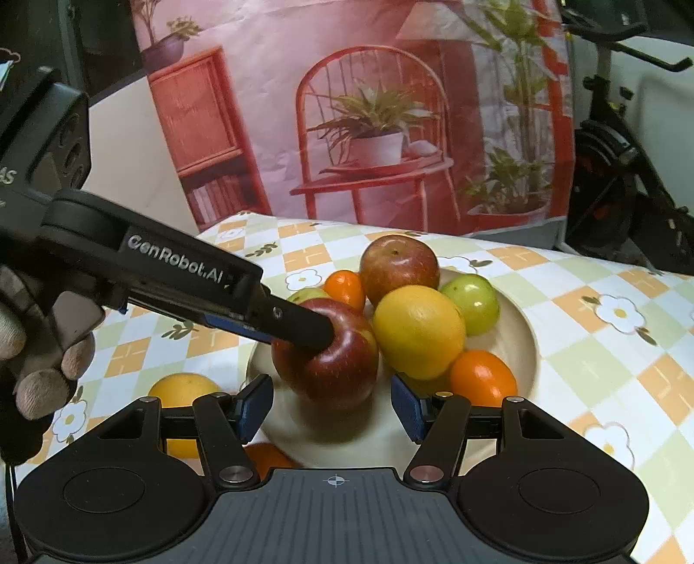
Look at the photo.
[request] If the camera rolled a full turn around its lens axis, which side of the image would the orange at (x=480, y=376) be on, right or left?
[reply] Right
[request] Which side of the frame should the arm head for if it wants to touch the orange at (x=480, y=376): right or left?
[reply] Right
